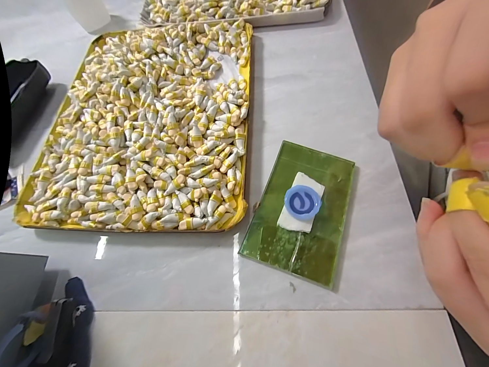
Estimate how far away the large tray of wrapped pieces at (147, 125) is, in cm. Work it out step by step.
Edges: (14, 205), (247, 205)
Real size ≈ 22.8 cm
Size in the image = 247 - 14 = 233 px
Focal length ≈ 210 px
Distance from the camera = focal length * real size / size in the image = 210 * 22.8 / 233 = 20.5 cm
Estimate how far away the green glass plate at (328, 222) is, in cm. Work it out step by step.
Edges: (329, 154), (284, 272)
Real size ≈ 10.0 cm
Size in the image = sqrt((329 - 284)^2 + (272 - 154)^2) = 126 px
Distance from the camera = focal length * real size / size in the image = 210 * 10.0 / 126 = 16.7 cm
